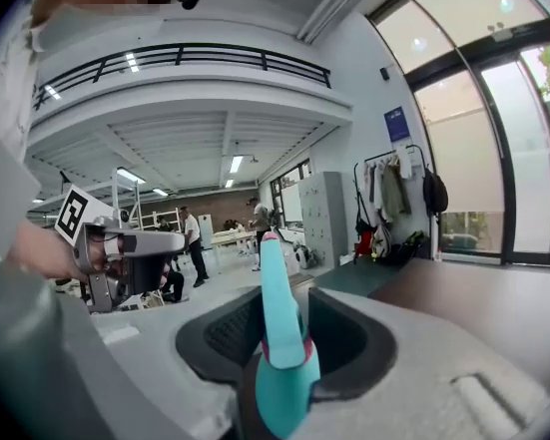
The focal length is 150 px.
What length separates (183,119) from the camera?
1.800 m

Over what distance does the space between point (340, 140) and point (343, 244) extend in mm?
1917

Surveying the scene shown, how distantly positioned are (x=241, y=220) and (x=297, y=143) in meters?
3.554

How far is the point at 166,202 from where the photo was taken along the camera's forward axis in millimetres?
5037

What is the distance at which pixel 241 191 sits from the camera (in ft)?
19.102

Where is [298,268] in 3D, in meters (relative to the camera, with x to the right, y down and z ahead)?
(0.481, 1.010, 3.004)

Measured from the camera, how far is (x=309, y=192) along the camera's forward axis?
2804mm

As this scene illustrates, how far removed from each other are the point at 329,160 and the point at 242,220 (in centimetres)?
402.4

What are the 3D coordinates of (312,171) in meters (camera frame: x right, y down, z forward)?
(0.848, -1.108, 3.236)

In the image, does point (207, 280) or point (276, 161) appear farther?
point (276, 161)

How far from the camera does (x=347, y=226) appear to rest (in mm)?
2596

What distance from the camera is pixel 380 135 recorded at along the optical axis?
1644 millimetres

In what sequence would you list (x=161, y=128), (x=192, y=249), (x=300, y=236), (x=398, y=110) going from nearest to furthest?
(x=398, y=110) < (x=161, y=128) < (x=192, y=249) < (x=300, y=236)

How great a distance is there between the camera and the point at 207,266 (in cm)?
385.8

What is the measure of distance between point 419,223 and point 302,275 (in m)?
1.935

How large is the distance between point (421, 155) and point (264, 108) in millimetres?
1918

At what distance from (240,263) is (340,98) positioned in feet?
13.260

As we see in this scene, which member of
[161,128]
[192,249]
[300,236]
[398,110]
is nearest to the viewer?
[398,110]

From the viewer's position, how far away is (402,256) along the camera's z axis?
4.848 feet

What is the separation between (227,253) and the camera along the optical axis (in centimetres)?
484.9

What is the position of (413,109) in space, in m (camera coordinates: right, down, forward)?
(1.673, -1.365, 1.136)

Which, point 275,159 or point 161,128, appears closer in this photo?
point 161,128

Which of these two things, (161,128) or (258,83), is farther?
(161,128)
